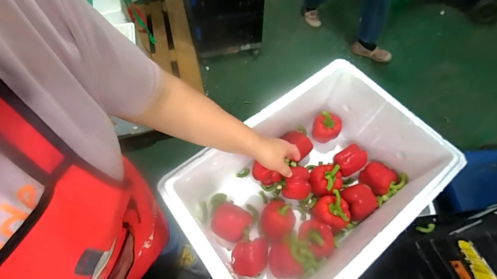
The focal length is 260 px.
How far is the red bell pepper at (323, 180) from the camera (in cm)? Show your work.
Opposite edges: (309, 180), (342, 180)
Actual size ≈ 8.7 cm
Size in pixels = 342 - 309 = 33 px
Distance = focal length * actual size / size in pixels = 260 * 8.7 / 33 = 68.5 cm
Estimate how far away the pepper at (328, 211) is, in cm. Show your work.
Opposite edges: (321, 197), (343, 228)
Actual size ≈ 9.6 cm
Size in pixels = sqrt((343 - 321)^2 + (228 - 197)^2) = 38 px
Distance = focal length * actual size / size in pixels = 260 * 9.6 / 38 = 65.7 cm
